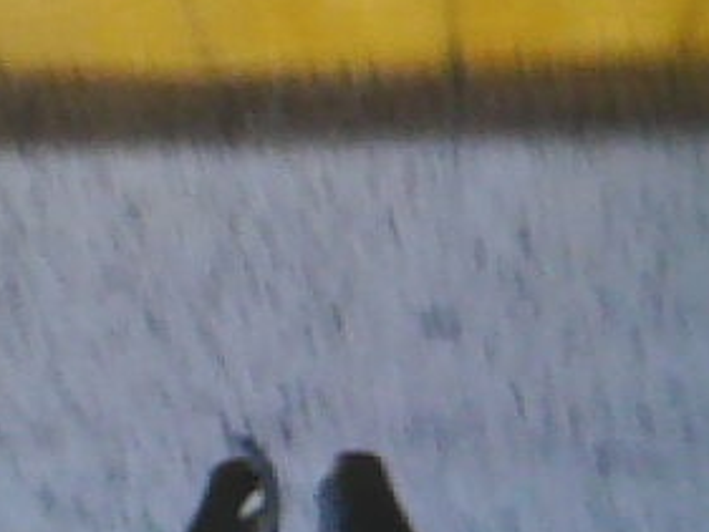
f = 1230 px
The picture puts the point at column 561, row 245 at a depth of 20.0 centimetres.
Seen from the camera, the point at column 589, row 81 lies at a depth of 23.4 centimetres.
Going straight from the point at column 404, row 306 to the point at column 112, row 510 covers 5.5 centimetres.
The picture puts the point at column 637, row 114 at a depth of 22.5 centimetres.
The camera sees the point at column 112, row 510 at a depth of 16.9 centimetres.
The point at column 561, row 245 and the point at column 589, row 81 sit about 4.8 centimetres from each other.
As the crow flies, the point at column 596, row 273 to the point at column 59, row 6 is 10.7 centimetres.
